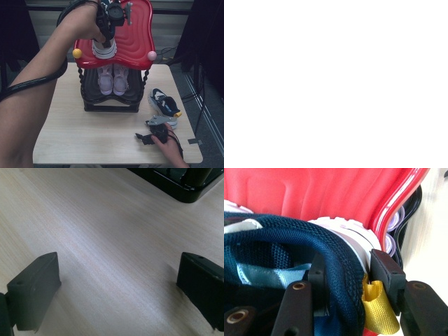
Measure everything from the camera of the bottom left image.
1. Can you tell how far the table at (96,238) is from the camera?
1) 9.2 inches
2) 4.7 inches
2
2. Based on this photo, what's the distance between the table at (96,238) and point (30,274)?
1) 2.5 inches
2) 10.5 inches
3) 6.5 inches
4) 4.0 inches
1
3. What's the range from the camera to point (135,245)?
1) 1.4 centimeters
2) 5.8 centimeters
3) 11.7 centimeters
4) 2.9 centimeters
3
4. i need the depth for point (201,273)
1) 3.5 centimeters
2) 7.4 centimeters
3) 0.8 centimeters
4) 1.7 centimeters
2
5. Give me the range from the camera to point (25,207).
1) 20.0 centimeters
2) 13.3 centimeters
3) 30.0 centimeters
2
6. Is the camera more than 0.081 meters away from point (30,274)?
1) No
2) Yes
1
